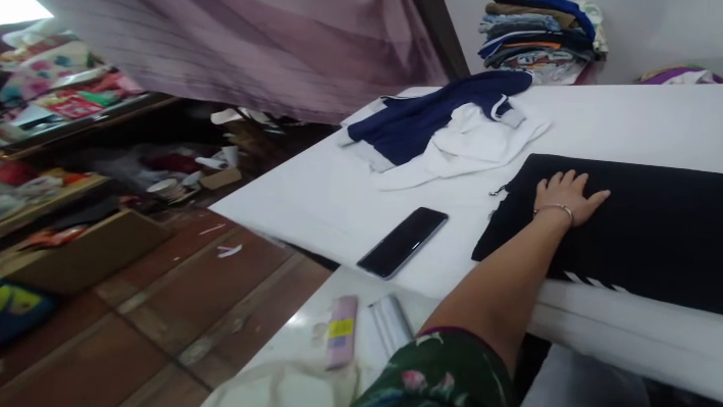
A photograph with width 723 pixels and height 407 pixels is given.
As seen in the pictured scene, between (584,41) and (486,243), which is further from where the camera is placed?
(584,41)

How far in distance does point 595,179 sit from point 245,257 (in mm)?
2011

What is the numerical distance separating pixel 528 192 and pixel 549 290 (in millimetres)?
208

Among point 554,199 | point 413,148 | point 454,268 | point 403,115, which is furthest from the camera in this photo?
point 403,115

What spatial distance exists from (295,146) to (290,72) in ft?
3.657

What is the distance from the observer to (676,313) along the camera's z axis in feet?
0.943

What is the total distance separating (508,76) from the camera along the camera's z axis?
85.1 centimetres

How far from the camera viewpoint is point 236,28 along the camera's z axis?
1.239 metres

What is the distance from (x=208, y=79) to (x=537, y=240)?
1.206m

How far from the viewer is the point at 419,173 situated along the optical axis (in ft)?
2.320

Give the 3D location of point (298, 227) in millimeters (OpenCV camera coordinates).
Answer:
(-113, 55, 771)

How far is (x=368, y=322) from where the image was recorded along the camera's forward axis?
752 mm

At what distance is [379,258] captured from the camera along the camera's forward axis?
59.4cm

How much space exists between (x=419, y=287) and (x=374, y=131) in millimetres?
564

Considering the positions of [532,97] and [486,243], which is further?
[532,97]

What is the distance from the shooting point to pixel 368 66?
1.551m

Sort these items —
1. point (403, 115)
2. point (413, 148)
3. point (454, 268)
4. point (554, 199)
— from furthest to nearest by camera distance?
1. point (403, 115)
2. point (413, 148)
3. point (454, 268)
4. point (554, 199)

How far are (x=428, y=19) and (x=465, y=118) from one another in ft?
5.317

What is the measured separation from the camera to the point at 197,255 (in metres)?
2.447

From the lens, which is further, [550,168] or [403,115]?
[403,115]

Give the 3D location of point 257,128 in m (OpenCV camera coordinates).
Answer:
(-0.658, -0.670, 2.478)

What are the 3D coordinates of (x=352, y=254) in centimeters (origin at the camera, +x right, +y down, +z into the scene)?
(-0.8, 11.2, 63.5)

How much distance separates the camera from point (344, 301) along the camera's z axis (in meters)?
0.843
